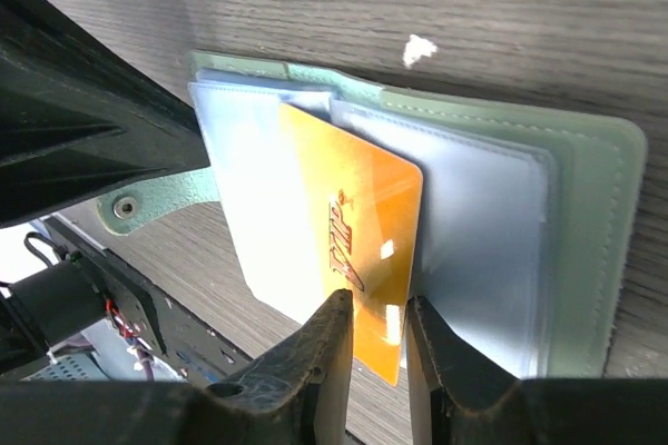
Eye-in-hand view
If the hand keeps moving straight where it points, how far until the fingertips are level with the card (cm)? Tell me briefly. Approx. 1.7 cm.
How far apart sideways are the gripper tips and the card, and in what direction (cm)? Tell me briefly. Estimate: 0.5 cm to the left.
